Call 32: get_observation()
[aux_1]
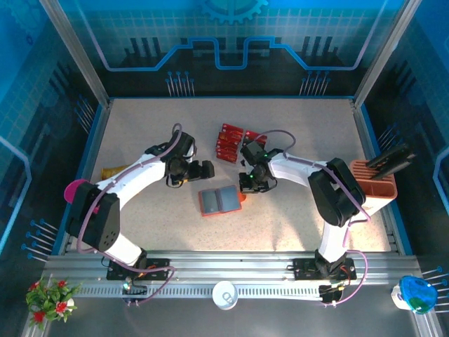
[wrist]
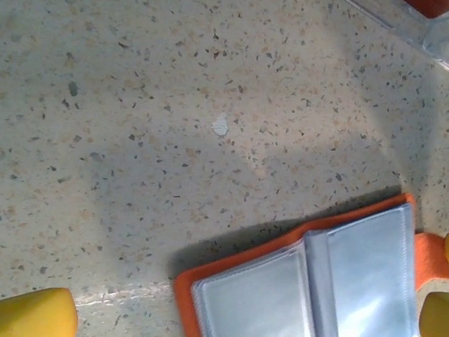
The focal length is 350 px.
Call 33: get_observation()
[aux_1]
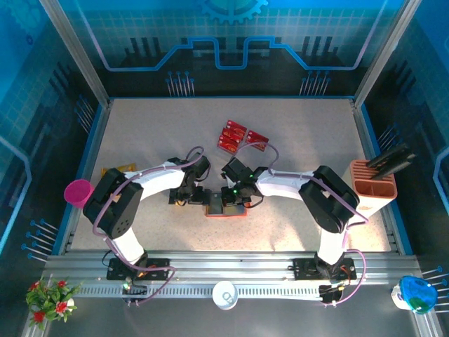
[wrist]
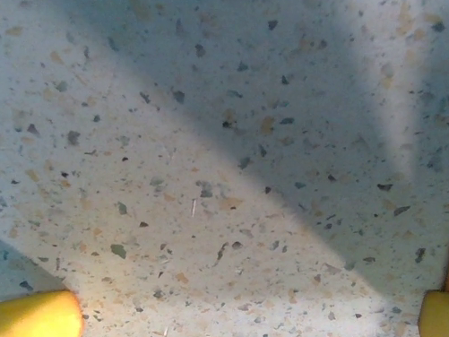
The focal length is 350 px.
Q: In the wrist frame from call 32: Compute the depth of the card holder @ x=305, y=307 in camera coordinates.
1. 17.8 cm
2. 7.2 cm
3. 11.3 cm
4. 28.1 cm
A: 1.
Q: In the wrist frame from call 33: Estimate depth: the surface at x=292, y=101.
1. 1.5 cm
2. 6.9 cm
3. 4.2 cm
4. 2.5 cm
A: 2.
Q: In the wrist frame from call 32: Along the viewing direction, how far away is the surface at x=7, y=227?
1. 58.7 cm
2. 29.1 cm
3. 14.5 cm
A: 3.
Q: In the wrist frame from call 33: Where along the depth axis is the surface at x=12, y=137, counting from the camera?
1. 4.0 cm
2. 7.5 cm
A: 2.
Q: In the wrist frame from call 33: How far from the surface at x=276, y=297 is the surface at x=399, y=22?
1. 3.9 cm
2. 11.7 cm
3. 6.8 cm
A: 3.
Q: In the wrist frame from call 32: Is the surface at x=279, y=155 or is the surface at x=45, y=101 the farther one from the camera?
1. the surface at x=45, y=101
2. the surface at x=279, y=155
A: 2.
